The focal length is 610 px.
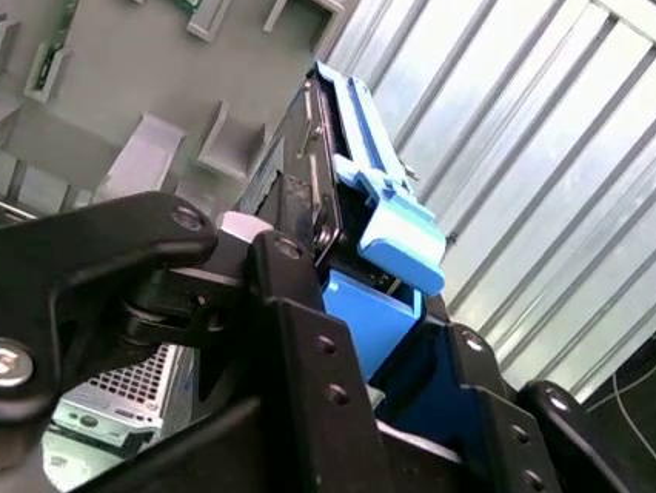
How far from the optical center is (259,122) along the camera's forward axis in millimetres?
430

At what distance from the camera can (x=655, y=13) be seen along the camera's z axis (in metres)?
0.42

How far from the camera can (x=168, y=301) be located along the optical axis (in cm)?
10.1

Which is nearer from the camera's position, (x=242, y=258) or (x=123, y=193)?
(x=242, y=258)

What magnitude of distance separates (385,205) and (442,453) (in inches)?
2.38

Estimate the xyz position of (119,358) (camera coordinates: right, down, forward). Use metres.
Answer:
(-0.036, 0.019, 0.102)

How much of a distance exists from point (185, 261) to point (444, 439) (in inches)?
2.09

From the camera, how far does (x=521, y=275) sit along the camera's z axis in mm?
515

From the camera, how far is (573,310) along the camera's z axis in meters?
0.54

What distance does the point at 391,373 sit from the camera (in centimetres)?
13.3

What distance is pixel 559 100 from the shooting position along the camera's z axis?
449 millimetres

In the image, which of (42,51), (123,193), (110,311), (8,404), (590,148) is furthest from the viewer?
(590,148)

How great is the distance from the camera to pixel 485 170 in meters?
0.47

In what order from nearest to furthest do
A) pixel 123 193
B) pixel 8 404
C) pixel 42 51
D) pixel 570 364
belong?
pixel 8 404 → pixel 123 193 → pixel 42 51 → pixel 570 364

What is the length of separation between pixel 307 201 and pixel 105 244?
7.4 centimetres

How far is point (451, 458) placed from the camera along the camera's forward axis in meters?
0.09

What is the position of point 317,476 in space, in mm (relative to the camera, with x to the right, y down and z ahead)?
(-1, 25, 65)

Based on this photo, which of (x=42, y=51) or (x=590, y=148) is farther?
(x=590, y=148)

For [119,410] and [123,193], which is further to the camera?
[119,410]

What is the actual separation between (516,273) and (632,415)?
59.91 inches

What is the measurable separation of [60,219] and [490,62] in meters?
0.39

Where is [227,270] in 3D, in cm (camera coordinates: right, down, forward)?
(-1.8, 0.4, 10.8)
